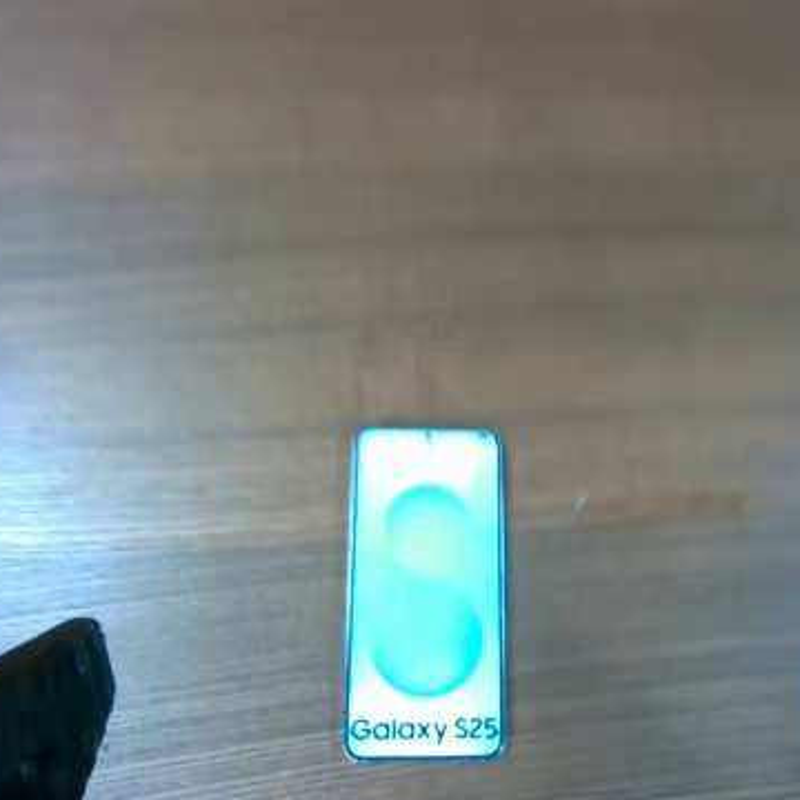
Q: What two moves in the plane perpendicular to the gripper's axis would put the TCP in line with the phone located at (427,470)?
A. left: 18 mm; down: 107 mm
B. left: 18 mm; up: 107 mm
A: A
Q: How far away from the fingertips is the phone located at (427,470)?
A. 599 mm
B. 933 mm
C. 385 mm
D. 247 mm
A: D
